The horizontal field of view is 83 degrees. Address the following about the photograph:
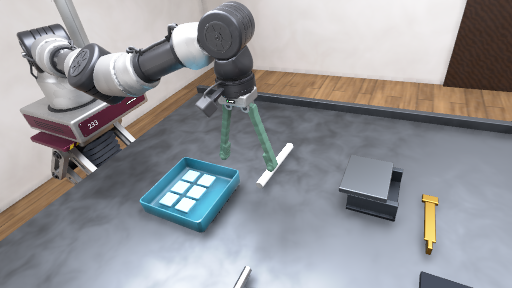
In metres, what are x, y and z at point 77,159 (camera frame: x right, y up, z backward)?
(-0.613, -0.053, -0.996)

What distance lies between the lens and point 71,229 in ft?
2.009

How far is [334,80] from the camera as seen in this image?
3194 millimetres

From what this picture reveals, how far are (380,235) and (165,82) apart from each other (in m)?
3.086

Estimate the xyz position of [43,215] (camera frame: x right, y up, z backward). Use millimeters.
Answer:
(-480, -162, -656)

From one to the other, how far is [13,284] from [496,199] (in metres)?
0.909

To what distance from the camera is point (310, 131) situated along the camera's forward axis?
811 millimetres

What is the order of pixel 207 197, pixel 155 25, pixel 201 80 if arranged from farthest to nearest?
pixel 201 80, pixel 155 25, pixel 207 197

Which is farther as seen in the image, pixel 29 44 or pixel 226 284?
pixel 29 44

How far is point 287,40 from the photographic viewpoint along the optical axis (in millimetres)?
3301

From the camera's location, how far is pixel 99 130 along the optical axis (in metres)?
0.939

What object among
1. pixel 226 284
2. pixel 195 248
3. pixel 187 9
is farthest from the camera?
pixel 187 9

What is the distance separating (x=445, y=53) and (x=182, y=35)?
9.818ft

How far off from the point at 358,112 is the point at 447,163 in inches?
10.89

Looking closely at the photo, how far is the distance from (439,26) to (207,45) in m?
2.896

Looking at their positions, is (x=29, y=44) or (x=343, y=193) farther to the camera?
(x=29, y=44)

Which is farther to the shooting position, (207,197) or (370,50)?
(370,50)

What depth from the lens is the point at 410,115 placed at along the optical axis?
0.791 m

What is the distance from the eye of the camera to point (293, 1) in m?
3.031

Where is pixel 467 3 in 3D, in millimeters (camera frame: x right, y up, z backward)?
(1739, 1155, -2386)

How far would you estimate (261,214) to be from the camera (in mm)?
589

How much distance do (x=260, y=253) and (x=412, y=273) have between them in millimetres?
247

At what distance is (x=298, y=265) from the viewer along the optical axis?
19.32 inches
